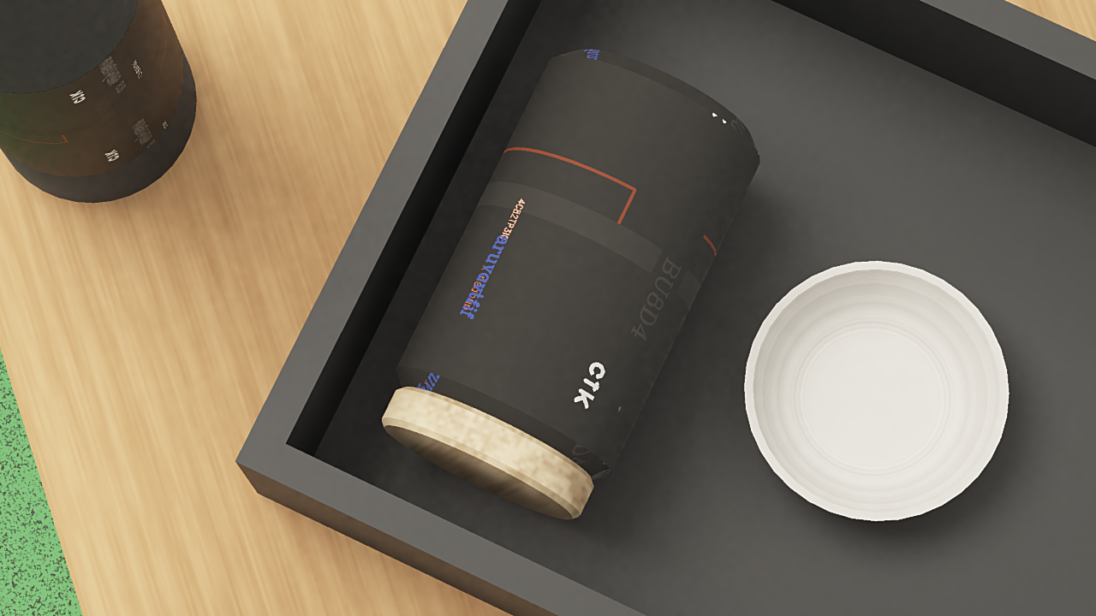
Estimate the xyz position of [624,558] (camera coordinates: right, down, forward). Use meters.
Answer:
(0.027, 0.090, 1.129)

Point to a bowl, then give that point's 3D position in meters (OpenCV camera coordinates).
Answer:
(876,390), at (0.118, 0.030, 1.137)

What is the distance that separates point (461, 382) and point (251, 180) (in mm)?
148

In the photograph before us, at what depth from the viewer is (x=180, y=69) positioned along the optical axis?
3.677ft

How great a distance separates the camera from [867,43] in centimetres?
116.6

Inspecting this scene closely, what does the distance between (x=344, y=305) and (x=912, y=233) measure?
0.716 feet

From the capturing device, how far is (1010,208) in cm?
115.4

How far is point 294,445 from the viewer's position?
1.085 meters

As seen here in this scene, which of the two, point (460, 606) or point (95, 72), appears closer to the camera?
point (95, 72)

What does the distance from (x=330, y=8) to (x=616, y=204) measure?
0.167m

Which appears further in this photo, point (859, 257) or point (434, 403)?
point (859, 257)

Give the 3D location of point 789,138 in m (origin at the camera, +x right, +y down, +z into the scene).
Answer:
(0.089, -0.063, 1.160)

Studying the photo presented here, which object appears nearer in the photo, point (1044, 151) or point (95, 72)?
point (95, 72)

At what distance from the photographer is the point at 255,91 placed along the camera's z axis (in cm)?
116.9

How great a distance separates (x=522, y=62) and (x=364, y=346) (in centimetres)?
12.3

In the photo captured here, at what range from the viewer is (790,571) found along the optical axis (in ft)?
3.700

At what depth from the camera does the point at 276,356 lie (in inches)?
45.22

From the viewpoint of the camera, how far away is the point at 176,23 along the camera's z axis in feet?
3.854
